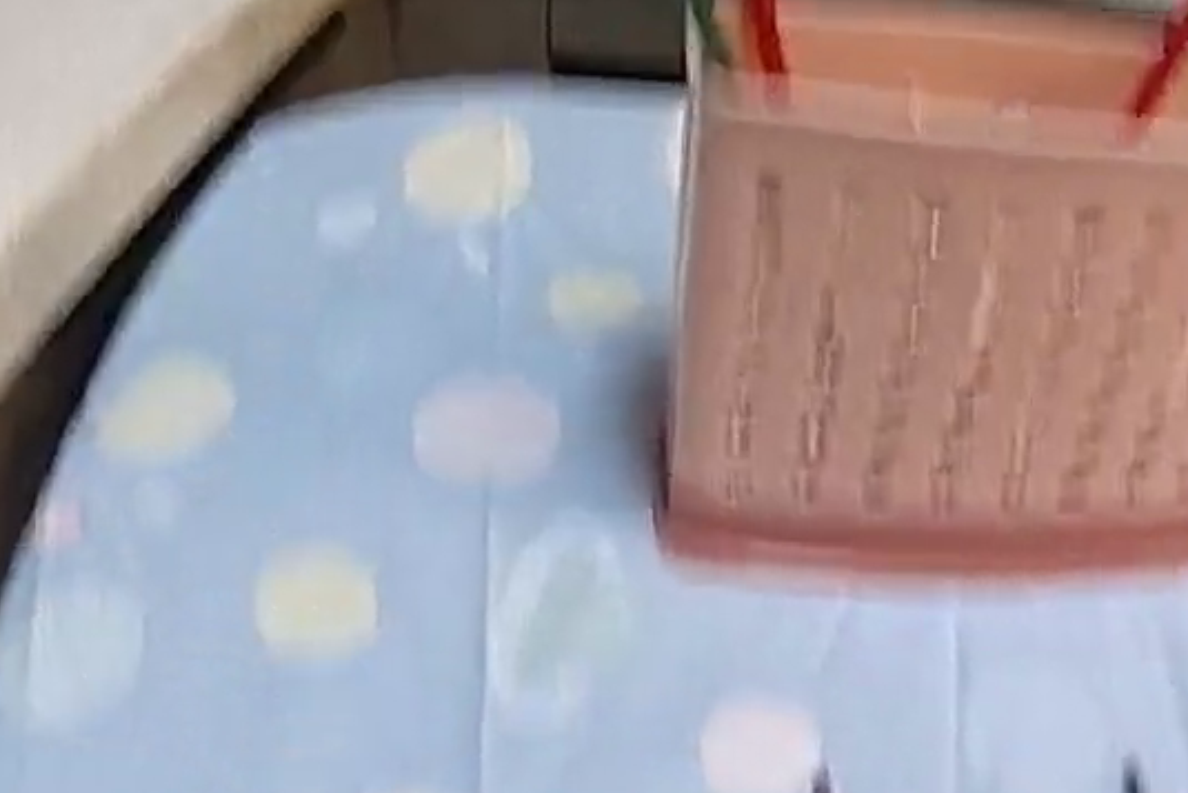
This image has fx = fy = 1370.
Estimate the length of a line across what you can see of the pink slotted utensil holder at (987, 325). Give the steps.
Physical size ≈ 15.8 cm
Edge pixels: (998, 576), (1035, 9)
Size in the image = √((1035 - 998)² + (576 - 9)²) = 568 px
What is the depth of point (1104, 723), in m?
0.352
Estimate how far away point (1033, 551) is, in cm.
38.6
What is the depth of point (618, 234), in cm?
50.3
